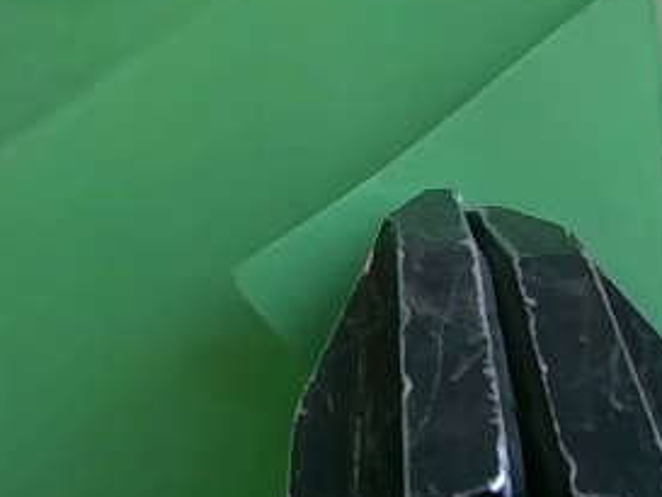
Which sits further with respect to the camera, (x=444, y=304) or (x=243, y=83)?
(x=243, y=83)

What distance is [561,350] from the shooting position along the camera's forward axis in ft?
0.22

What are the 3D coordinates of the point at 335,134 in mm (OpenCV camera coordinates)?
(1, -15, 120)

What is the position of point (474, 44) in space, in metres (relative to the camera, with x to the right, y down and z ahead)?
(0.019, -0.026, 0.121)

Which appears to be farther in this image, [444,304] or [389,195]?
[389,195]

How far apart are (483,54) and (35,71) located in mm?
63

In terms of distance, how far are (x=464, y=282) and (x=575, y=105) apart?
0.05m

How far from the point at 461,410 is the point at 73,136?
0.08 m

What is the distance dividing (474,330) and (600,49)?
0.06 m

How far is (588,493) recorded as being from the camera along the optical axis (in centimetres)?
5.9

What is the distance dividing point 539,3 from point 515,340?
6.5cm

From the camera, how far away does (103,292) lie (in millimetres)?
117

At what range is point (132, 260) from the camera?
0.386ft

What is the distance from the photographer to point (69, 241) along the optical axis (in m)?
0.12

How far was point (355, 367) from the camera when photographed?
70 millimetres

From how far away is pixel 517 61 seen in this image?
11.6 cm

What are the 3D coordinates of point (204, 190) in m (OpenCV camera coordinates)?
(-0.016, -0.007, 0.120)

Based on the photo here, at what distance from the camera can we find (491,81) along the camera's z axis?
116 mm

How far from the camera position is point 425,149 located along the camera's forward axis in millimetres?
110
